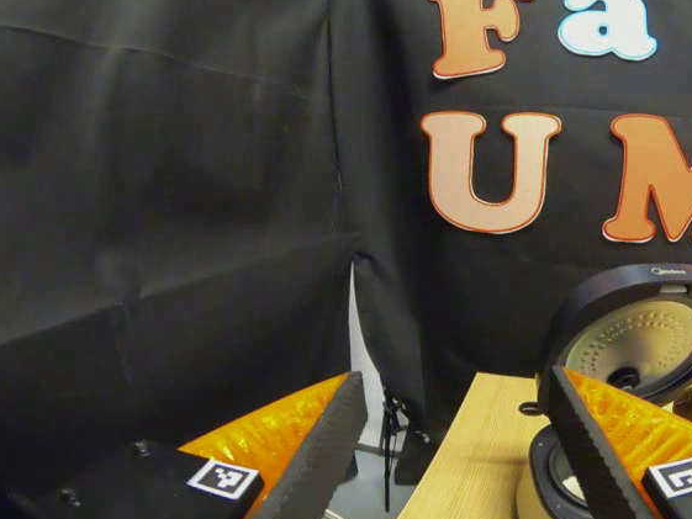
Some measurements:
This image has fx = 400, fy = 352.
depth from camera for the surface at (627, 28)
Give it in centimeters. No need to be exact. Roughly 57 cm
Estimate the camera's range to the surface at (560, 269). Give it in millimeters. Roughly 797 mm
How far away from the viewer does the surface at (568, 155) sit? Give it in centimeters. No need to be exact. Roughly 72 cm
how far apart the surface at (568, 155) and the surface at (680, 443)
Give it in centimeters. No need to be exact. Roughly 81 cm
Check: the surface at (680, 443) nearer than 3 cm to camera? No
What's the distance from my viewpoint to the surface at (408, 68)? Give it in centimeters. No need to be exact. Roughly 87 cm
